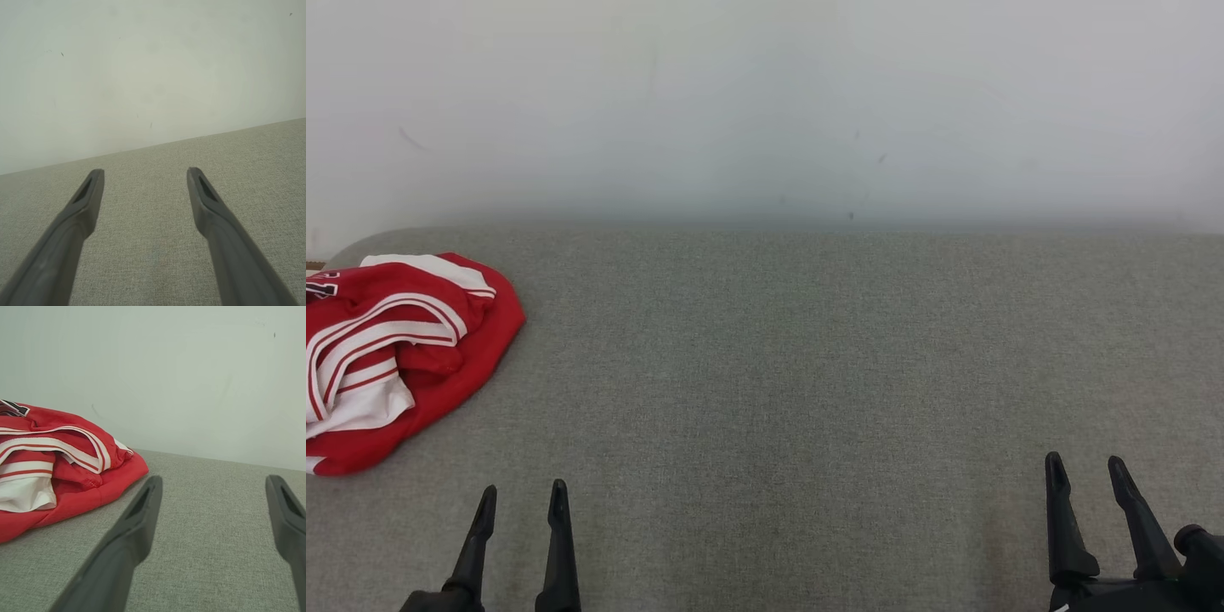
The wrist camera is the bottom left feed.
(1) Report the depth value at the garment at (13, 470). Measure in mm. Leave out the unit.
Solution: 296
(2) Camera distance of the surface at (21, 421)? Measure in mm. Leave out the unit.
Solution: 330
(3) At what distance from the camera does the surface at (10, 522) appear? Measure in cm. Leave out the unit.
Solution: 27.0
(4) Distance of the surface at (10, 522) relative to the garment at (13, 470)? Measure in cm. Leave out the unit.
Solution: 5.5
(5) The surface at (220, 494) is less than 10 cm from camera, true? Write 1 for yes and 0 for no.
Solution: 0
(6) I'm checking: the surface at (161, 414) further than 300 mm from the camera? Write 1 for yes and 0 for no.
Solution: 1
